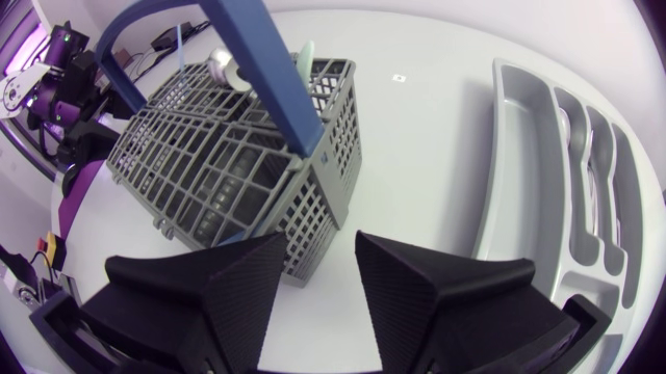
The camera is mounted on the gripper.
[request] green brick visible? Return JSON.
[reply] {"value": false}
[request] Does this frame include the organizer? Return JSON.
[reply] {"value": true}
